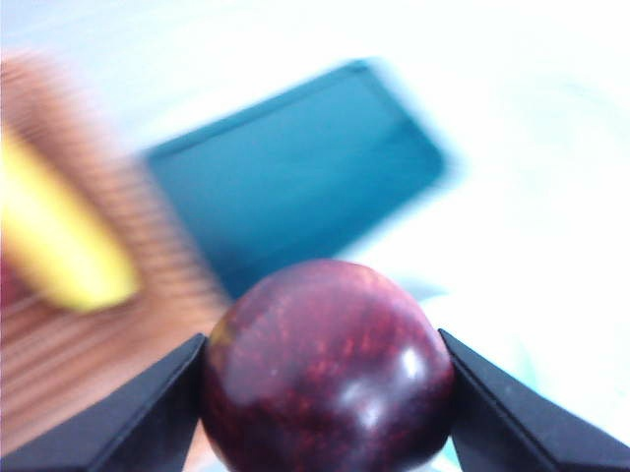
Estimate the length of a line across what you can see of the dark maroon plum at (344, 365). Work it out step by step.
Real size ≈ 5.5 cm
Endpoints: (204, 365), (451, 365)
Size in the image = 451 - 204 = 247 px
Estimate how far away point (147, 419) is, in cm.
8.6
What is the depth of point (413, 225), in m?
0.40
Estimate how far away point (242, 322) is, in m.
0.10
